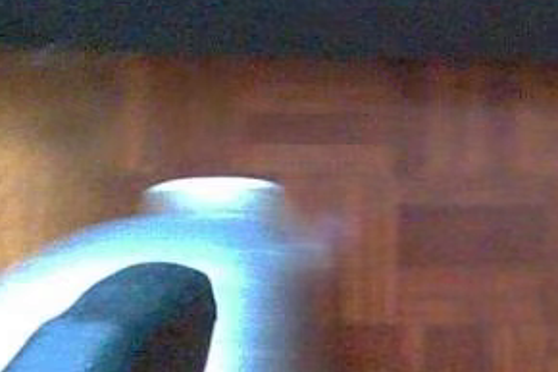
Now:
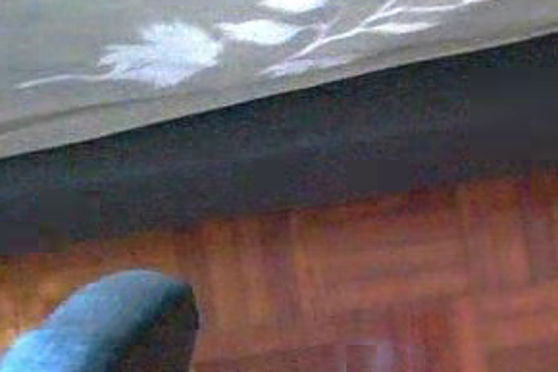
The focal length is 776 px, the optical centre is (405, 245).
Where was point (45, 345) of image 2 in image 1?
on the gripper
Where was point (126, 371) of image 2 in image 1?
on the gripper
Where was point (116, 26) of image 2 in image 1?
out of view
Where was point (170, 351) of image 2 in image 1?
on the gripper
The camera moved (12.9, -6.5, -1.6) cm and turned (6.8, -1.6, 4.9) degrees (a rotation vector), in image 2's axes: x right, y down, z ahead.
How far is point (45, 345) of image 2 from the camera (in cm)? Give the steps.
Same point in image 1: it moves with the camera, so can't triangulate
Depth ≈ 7.2 cm
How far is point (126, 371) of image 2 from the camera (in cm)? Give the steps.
Same point in image 1: it moves with the camera, so can't triangulate
Depth ≈ 7.5 cm
